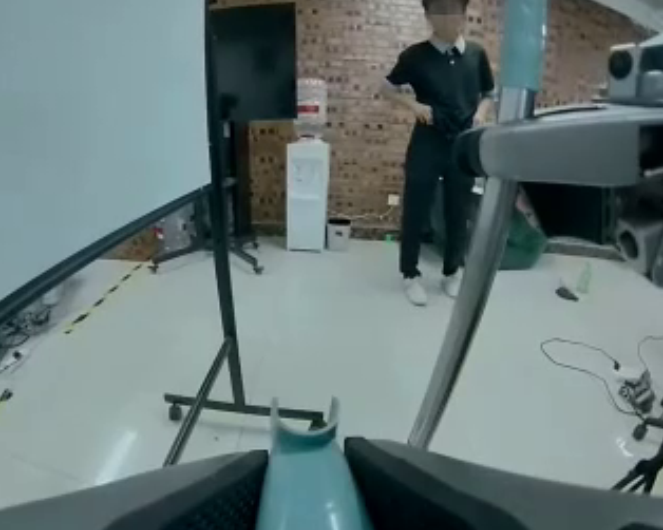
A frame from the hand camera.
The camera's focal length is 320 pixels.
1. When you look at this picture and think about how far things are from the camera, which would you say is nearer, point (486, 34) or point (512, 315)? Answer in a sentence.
That's point (512, 315).
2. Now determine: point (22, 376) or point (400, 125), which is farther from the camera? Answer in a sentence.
Point (400, 125) is deeper.
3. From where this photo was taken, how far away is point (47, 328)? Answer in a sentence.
That's 1.21 meters.
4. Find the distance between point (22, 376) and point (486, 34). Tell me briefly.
About 3.39 meters apart.
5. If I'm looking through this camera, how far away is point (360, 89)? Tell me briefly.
Depth: 2.15 meters.
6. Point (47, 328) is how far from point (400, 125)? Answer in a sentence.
I get 2.55 meters.
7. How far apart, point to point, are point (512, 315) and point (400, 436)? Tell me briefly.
About 1.08 meters.
